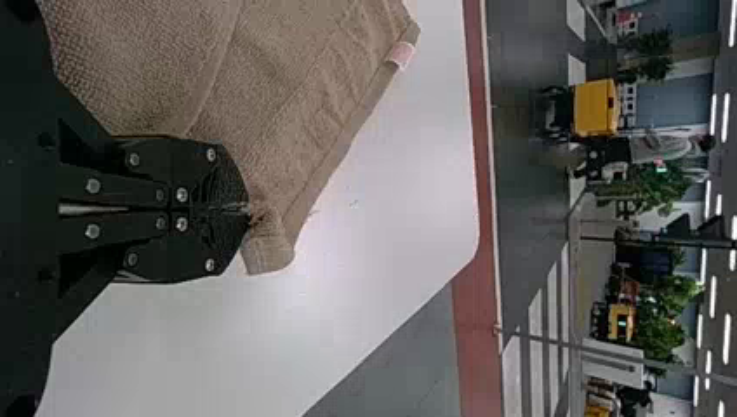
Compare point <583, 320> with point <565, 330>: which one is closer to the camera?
point <565, 330>
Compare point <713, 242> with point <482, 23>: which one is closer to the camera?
point <482, 23>
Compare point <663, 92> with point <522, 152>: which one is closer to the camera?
point <522, 152>
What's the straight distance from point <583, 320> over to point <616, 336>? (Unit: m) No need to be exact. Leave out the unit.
1.0
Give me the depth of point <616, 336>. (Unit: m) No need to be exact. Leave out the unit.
7.5
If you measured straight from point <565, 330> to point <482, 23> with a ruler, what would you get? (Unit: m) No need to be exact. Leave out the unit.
5.0
